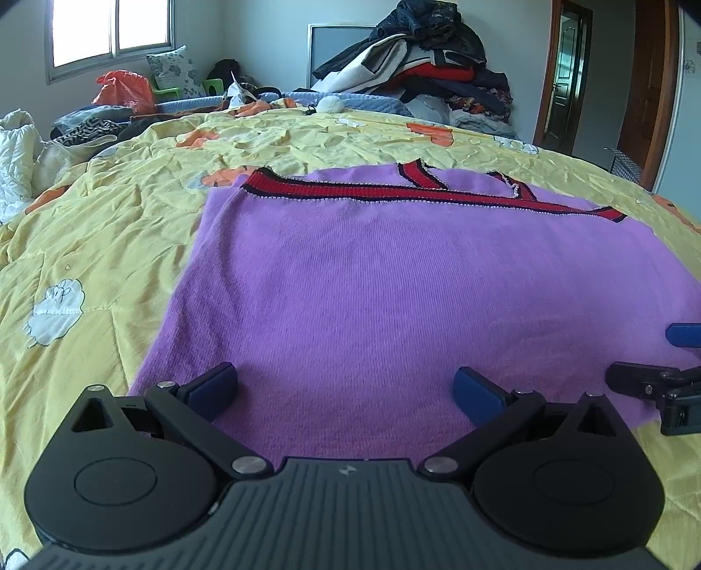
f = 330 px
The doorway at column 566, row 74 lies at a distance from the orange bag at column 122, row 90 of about 448.5 cm.
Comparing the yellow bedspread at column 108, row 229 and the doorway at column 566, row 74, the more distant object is the doorway.
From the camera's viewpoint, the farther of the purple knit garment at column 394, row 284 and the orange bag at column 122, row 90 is the orange bag.
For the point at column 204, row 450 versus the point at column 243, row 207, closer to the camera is the point at column 204, row 450.
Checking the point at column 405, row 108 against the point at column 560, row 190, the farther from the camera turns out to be the point at column 405, row 108.
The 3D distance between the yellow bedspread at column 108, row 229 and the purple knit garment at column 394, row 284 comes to 26.1 cm.
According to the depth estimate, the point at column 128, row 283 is 19.0 cm from the camera.
